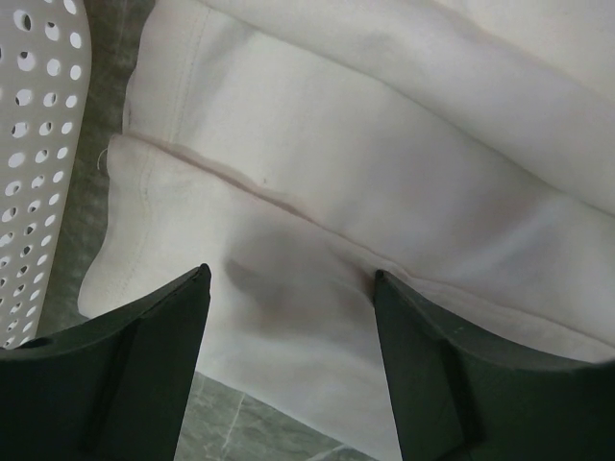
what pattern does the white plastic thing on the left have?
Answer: rows of small holes
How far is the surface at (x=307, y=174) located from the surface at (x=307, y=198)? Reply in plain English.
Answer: As the crow flies, the surface at (x=307, y=174) to the surface at (x=307, y=198) is 0.4 inches.
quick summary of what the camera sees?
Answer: Two black gripper fingers over a rumpled, folded off-white cloth, with a white perforated plastic item at the left edge.
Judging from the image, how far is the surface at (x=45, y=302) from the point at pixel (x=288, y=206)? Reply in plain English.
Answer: The point at pixel (x=288, y=206) lies at a distance from the surface at (x=45, y=302) of about 6.2 inches.
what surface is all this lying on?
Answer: dark grey-green surface with pale lines
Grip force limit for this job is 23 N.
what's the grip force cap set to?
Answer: The grip force is capped at 23 N.
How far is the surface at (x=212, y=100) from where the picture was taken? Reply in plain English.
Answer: The surface at (x=212, y=100) lies at roughly 5.9 inches from the camera.
